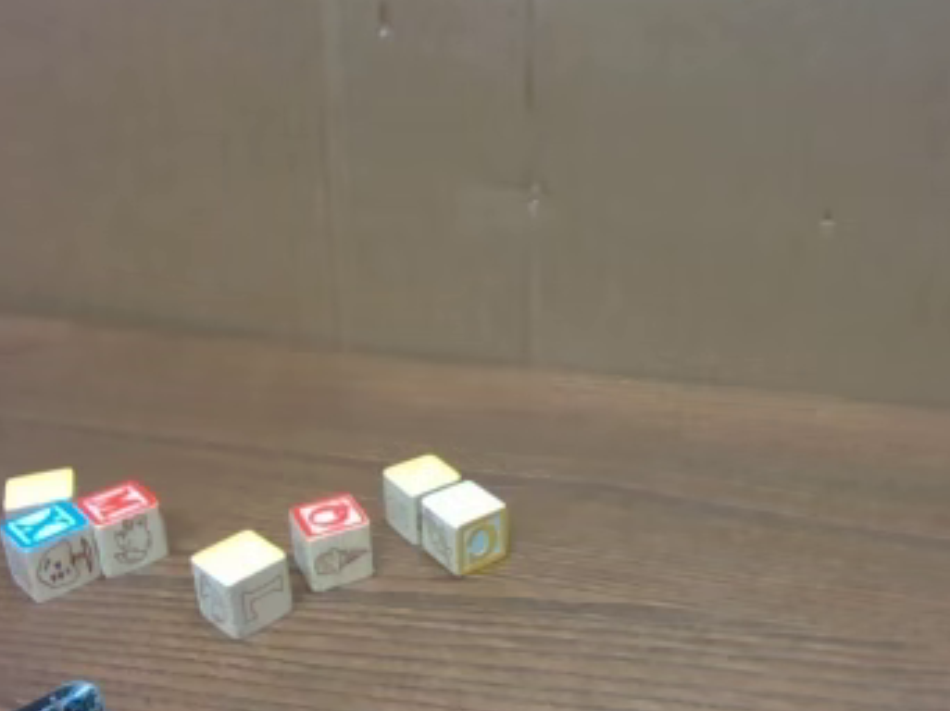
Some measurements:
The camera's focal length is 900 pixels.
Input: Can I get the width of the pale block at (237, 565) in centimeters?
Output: 4.1
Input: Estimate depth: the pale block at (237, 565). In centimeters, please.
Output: 38.5
